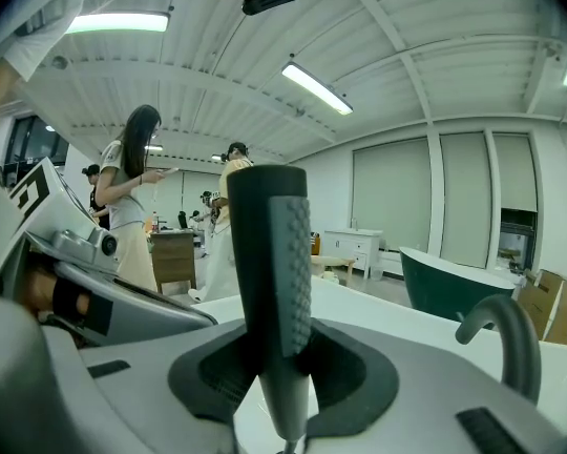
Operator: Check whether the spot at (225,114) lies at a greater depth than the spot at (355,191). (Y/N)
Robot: N
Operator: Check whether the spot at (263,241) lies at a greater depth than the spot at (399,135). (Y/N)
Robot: N
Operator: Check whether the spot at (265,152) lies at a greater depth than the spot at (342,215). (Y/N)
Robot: Y
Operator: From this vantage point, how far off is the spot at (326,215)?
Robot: 12 feet
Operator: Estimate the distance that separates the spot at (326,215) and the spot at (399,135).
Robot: 8 feet
